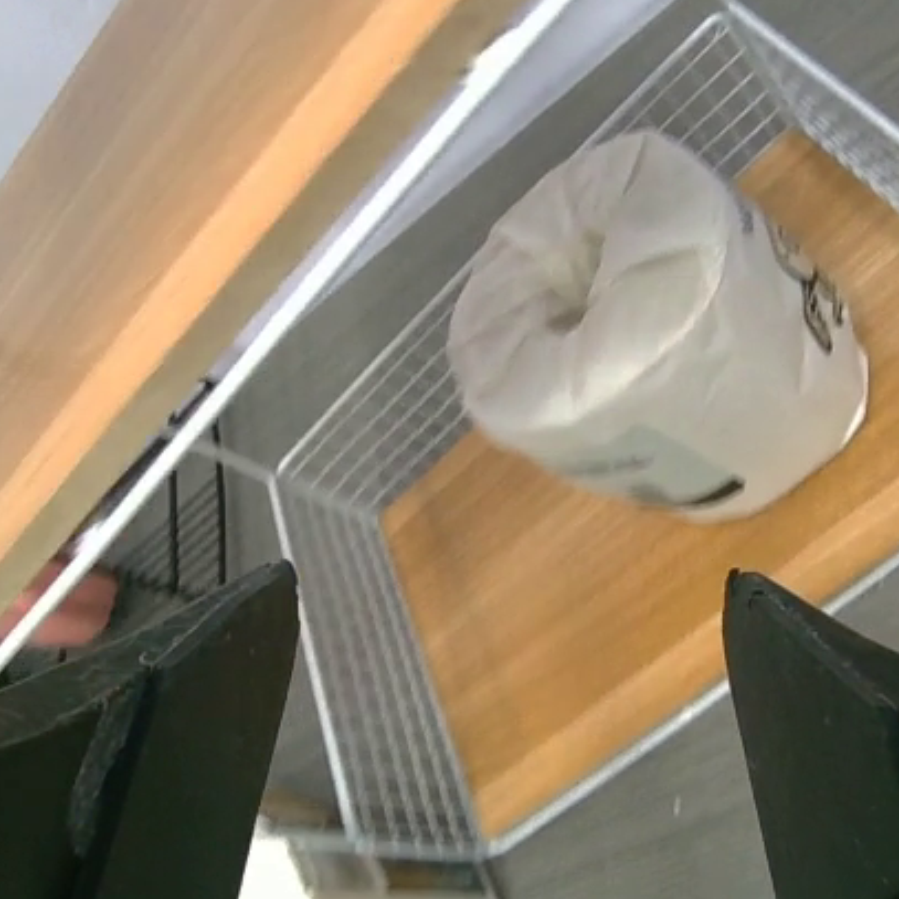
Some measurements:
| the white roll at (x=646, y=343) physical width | 142 mm. |
